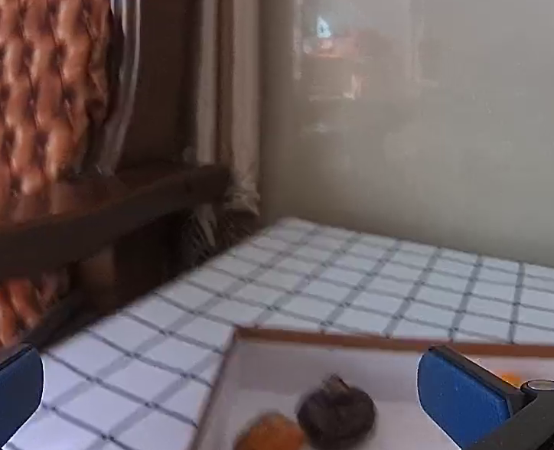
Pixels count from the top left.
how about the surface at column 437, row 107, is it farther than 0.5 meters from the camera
Yes.

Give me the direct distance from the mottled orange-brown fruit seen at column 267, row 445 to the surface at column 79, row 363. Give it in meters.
approx 0.164 meters

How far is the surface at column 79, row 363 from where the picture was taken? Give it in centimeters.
It's roughly 36.4 centimeters from the lens.

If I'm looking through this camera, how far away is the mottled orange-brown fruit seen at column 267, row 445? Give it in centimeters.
Close to 26.3 centimeters.

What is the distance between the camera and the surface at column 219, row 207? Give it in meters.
Its depth is about 0.737 meters.

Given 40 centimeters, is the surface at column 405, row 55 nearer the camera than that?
No.

